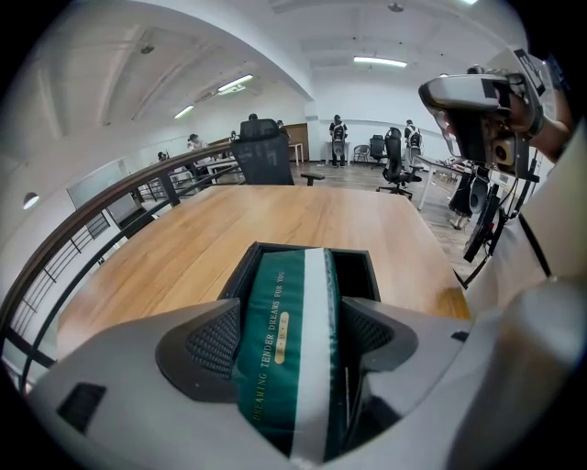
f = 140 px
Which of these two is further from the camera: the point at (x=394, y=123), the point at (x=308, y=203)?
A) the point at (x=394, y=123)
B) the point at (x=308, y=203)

A)

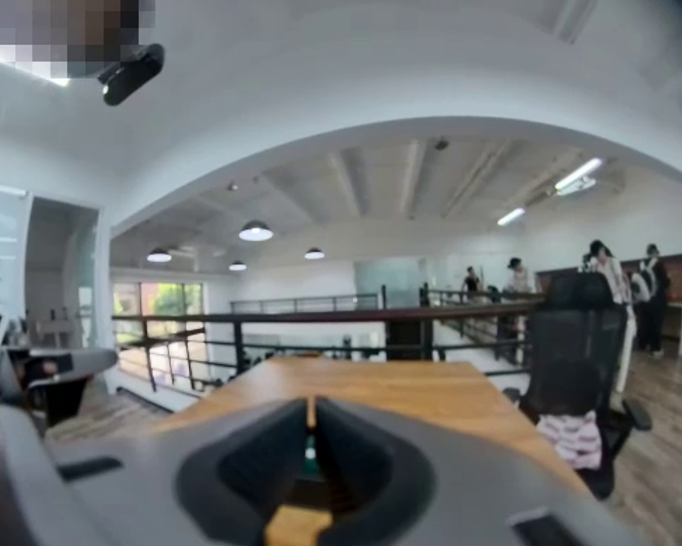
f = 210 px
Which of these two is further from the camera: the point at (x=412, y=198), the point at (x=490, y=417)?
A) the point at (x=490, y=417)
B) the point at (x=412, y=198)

B)

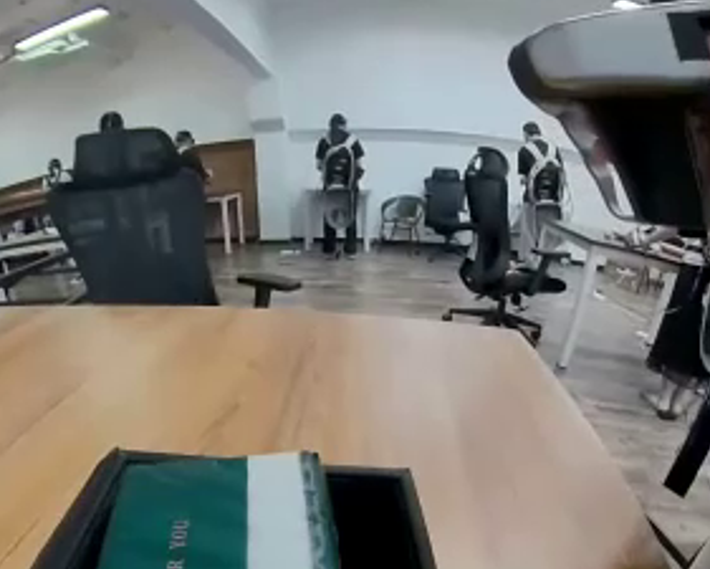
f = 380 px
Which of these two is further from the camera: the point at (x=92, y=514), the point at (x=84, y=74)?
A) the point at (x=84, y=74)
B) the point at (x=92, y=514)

A)

